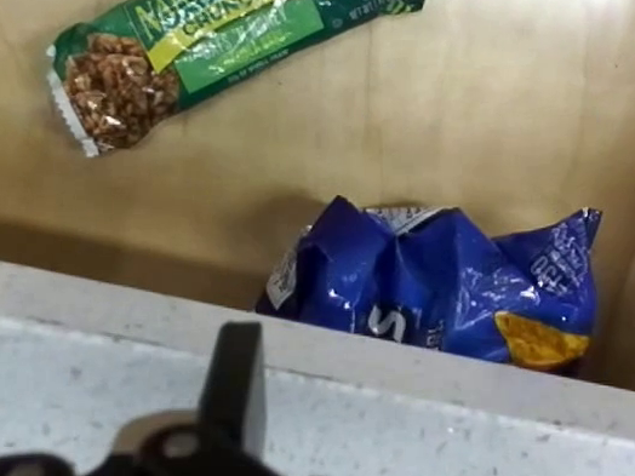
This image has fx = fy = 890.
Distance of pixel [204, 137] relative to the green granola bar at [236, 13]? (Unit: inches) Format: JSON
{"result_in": 2.0}
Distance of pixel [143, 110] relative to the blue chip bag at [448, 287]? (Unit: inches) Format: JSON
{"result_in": 5.0}
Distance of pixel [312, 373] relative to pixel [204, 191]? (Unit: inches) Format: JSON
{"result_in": 6.1}
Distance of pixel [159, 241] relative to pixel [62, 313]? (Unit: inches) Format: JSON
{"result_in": 5.8}
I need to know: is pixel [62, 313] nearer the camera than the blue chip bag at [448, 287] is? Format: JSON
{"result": true}
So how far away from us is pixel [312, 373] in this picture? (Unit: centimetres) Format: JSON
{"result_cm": 20.7}
